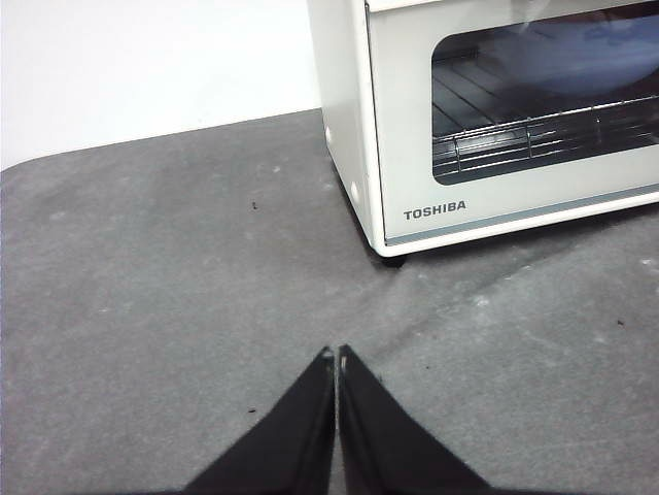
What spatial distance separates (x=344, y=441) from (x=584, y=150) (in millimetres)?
279

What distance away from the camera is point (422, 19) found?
0.239 m

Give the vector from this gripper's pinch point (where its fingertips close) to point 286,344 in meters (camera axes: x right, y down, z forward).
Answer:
(-0.032, 0.035, 0.164)

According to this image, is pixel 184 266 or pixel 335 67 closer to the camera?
pixel 335 67

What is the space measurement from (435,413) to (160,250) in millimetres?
280

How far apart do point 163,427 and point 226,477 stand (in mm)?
214

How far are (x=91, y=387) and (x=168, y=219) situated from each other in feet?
0.683

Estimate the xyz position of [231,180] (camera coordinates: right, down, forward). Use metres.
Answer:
(-0.118, -0.075, 0.519)

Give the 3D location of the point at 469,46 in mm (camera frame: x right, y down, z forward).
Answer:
(71, -108, 253)

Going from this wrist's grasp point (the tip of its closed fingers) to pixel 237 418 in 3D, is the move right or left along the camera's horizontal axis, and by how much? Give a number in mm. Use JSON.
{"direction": "left", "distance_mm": 54}

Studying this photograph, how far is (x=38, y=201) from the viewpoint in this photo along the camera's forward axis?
53.4 centimetres

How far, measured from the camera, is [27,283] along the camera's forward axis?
395 mm

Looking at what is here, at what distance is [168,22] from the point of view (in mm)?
596

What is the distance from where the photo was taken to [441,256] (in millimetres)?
354

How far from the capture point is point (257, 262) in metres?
0.379

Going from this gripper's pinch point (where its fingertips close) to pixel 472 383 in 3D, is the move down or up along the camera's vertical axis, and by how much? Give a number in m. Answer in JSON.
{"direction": "down", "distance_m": 0.046}

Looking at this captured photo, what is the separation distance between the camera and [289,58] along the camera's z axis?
0.644 metres

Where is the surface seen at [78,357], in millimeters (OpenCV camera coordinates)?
(-170, 72, 310)

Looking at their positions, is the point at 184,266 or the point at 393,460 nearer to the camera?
the point at 393,460

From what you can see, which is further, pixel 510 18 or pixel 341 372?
pixel 510 18

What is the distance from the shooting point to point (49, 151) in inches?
25.87

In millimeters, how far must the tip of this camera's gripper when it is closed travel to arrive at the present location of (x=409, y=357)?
153

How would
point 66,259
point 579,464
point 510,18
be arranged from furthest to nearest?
point 66,259
point 510,18
point 579,464

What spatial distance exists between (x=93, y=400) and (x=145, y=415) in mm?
39

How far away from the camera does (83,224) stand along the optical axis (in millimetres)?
472

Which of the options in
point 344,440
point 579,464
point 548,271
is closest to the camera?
point 344,440

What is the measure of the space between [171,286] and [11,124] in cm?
45.0
